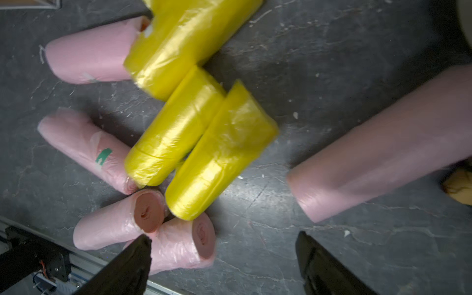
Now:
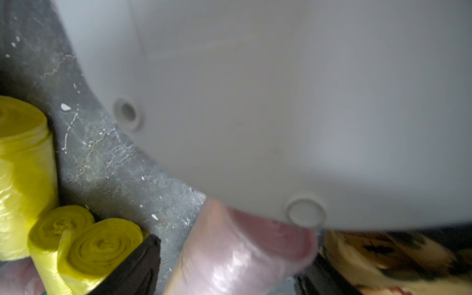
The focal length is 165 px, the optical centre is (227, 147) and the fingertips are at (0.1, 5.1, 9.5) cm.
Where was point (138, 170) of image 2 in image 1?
[319, 66]
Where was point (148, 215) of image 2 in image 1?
[289, 112]
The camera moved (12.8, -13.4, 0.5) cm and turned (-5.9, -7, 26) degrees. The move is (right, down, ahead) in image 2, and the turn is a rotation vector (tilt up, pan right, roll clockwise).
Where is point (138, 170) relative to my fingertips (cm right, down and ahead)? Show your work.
In image 1: (319, 66)
Lens distortion: small
Corrected for the turn = (319, 66) rotated by (5.9, 7, -26) degrees = (298, -5)
Shift in y = -5 - 170 = -175 px
Pixels from centre = -5 - 147 = -152 px
Depth = (focal length × move down - pixels from centre × move ahead) / shift = (165 × (-13.4) - (-152) × 0.5) / (-175) = (-2211 - (-76)) / (-175) = -2135 / (-175) = 12.2 cm
Right of the camera = (x - centre x) × depth / focal length = (138 - 227) × 12.2 / 165 = -6.6 cm
Down from the camera = (y - centre y) × depth / focal length = (170 - 147) × 12.2 / 165 = 1.7 cm
Offset = (right, down, depth) - fingertips = (-6.6, 1.7, 12.2) - (0.1, 5.1, 9.5) = (-6.7, -3.4, 2.7) cm
Is that point where the fingertips would close? no
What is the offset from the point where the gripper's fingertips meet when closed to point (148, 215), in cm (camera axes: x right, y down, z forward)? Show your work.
In image 1: (289, 112)
Lens distortion: small
Corrected for the turn = (289, 112) rotated by (5.9, 7, -26) degrees = (287, 61)
Shift in y = 61 - 215 = -154 px
Pixels from centre = 61 - 147 = -86 px
Depth = (focal length × move down - pixels from centre × move ahead) / shift = (165 × (-13.4) - (-86) × 0.5) / (-154) = (-2211 - (-43)) / (-154) = -2168 / (-154) = 14.1 cm
Right of the camera ≈ -6.7 cm
Down from the camera ≈ 5.4 cm
Offset = (right, down, depth) - fingertips = (-6.7, 5.4, 14.1) - (0.1, 5.1, 9.5) = (-6.8, 0.3, 4.6) cm
Is that point where the fingertips would close? no
